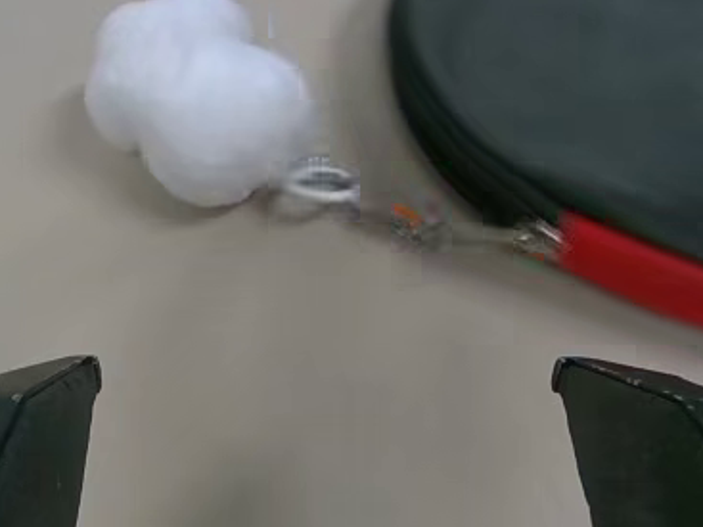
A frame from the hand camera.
A grasp on the white fluffy ball requires a jaw opening of about 0.040 m.
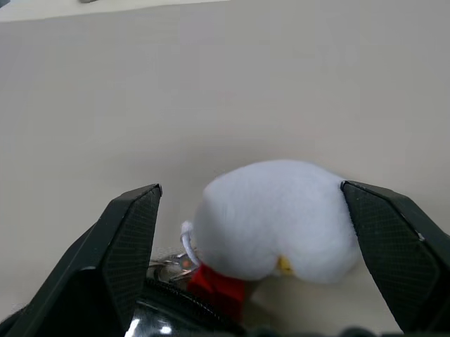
A grasp on the white fluffy charm requires a jaw opening of about 0.055 m.
